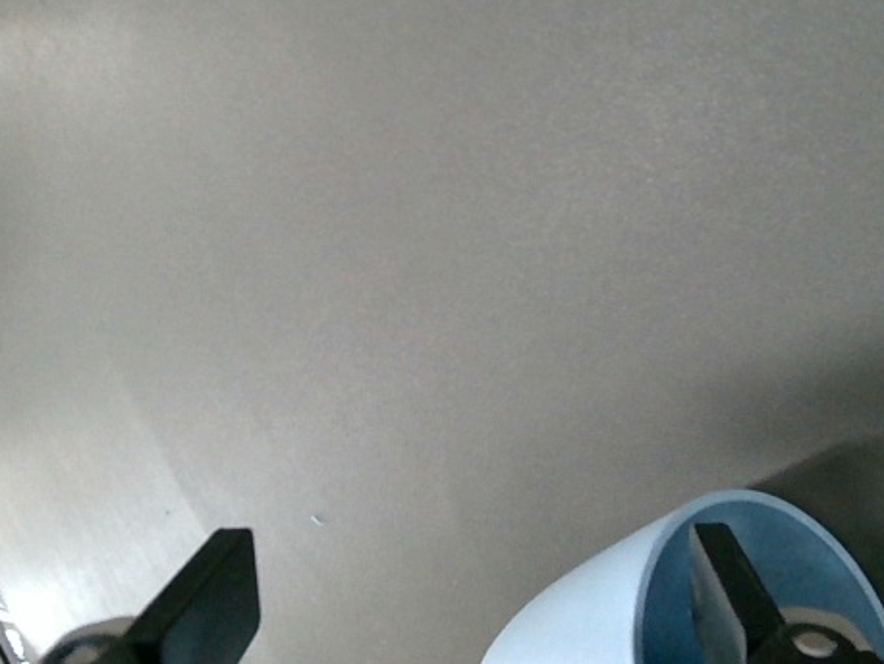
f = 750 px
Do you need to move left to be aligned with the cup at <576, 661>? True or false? false
